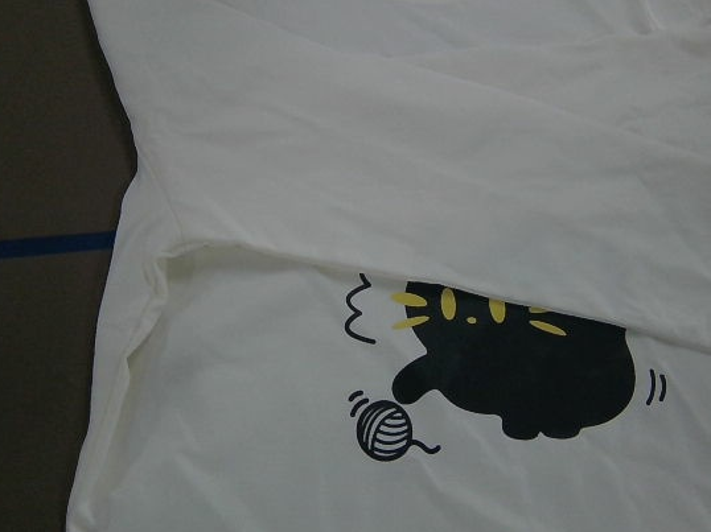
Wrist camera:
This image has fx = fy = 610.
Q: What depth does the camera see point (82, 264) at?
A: 327 mm
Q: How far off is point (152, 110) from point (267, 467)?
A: 213 mm
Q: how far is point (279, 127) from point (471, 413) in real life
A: 202 mm
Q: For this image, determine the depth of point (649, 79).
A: 442 mm
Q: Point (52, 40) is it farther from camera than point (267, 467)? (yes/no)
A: Yes
